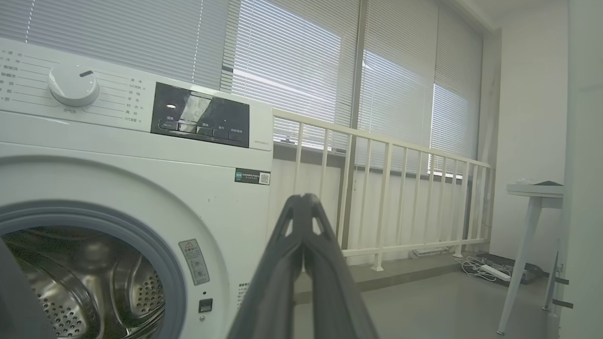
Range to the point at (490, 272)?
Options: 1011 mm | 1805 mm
1805 mm
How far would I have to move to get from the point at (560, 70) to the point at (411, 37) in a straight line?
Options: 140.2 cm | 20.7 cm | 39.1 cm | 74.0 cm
140.2 cm
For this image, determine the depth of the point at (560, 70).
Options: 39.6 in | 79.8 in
79.8 in
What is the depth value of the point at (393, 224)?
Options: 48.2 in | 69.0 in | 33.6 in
69.0 in
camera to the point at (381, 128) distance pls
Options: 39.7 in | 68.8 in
68.8 in
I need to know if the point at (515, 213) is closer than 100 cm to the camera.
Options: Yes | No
No
